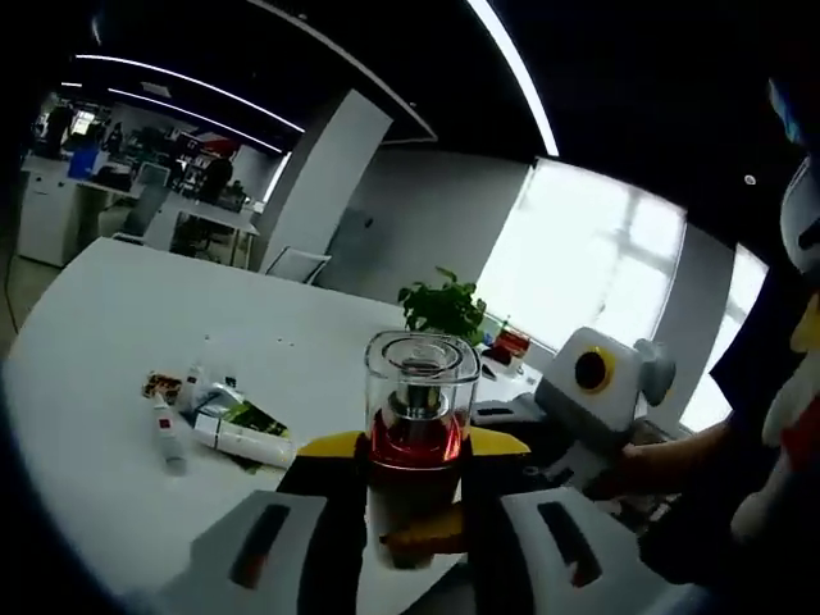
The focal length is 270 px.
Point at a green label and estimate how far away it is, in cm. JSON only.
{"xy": [265, 418], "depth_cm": 36.3}
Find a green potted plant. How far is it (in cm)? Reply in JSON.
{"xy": [441, 308], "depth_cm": 103.6}
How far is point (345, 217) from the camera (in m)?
3.898
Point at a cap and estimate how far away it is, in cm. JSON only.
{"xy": [422, 373], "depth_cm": 8.4}
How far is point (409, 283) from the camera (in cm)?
308.6
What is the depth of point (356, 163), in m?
2.841
